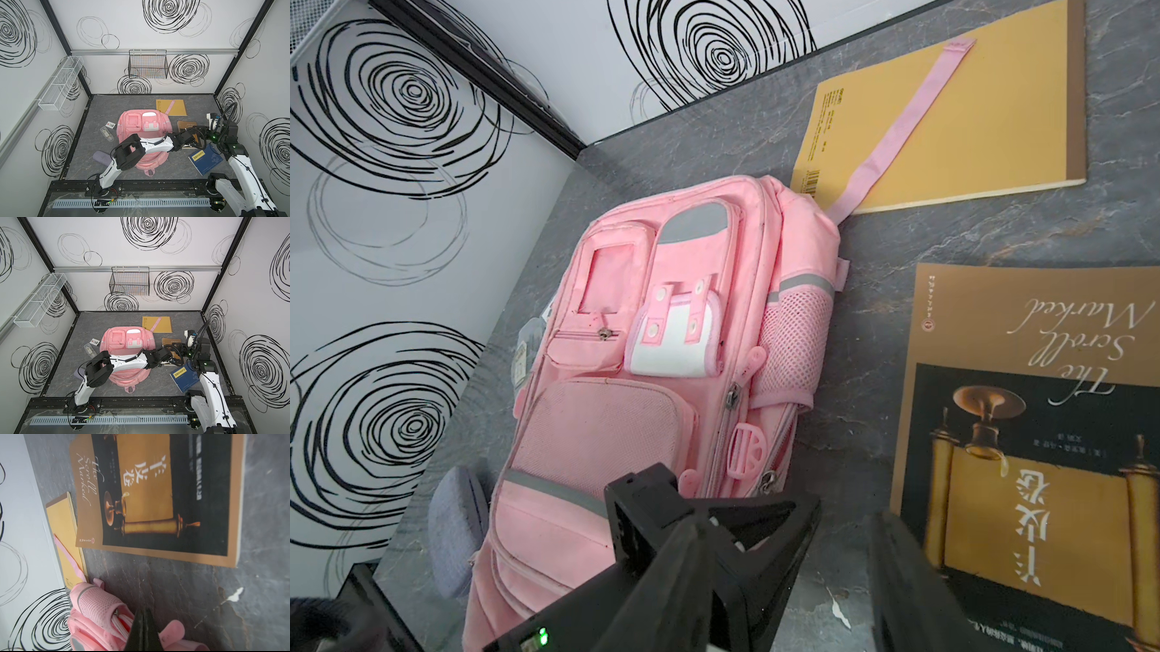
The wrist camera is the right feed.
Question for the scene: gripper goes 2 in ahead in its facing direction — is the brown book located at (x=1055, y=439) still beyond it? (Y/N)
Y

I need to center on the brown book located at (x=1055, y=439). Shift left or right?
right

